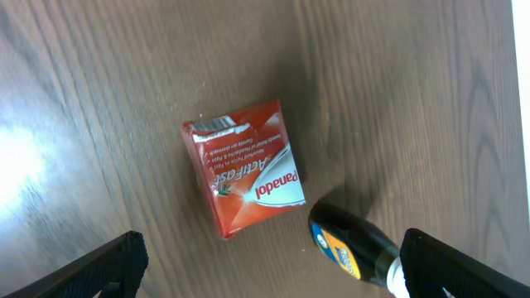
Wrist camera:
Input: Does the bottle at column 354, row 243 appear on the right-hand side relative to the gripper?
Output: yes
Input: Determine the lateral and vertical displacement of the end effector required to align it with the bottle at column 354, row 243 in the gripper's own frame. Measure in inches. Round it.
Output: 3 to the right and 3 down
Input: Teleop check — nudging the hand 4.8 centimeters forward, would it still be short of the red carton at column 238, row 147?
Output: yes
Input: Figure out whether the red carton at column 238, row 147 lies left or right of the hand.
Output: left
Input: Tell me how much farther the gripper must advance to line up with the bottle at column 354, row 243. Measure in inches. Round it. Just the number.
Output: 3
